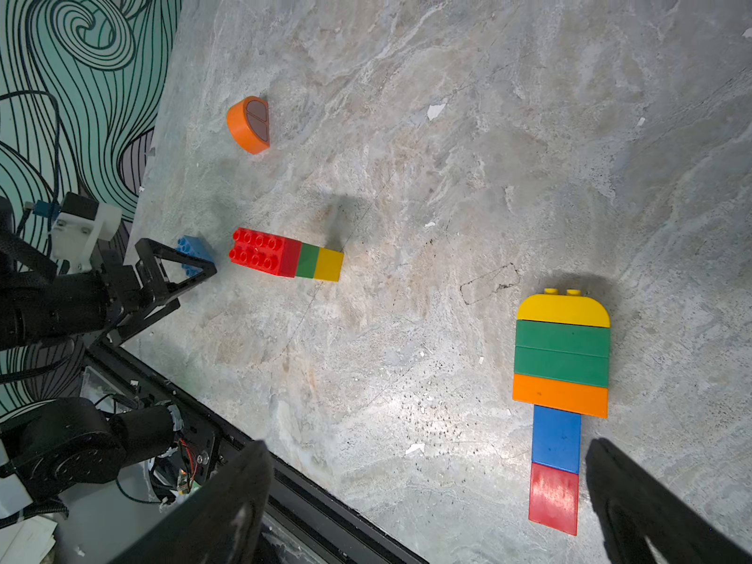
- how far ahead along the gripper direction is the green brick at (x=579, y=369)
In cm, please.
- Around 11.5cm to go.
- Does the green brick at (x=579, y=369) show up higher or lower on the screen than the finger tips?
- In the shot, the green brick at (x=579, y=369) appears higher than the finger tips.
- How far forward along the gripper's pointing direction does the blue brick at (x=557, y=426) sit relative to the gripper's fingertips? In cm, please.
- Roughly 10.0cm.
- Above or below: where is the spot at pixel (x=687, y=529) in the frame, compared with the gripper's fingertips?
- The spot at pixel (x=687, y=529) appears below the gripper's fingertips in the frame.
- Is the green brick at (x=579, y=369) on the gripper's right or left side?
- I'd say right.
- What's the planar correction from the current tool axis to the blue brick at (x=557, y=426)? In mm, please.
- Aligning the claw with the blue brick at (x=557, y=426) in the end effector's frame takes 96mm to the right and 104mm down.
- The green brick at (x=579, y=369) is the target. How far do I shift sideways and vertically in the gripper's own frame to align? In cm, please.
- The in-plane displacement from the gripper axis to the green brick at (x=579, y=369) amounts to 11.1cm to the right and 6.8cm down.
